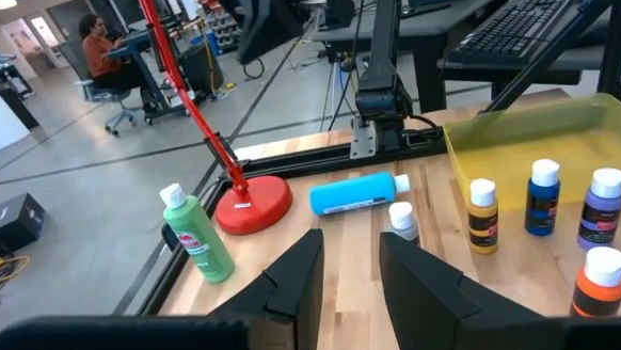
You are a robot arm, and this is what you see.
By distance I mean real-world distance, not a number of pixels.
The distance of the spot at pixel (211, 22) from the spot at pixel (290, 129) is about 329.2 centimetres.
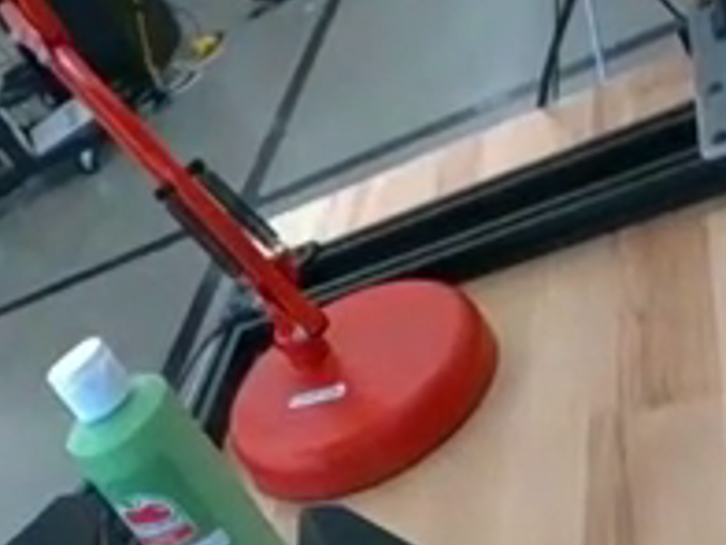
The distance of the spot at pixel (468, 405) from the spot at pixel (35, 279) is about 321.4 centimetres.
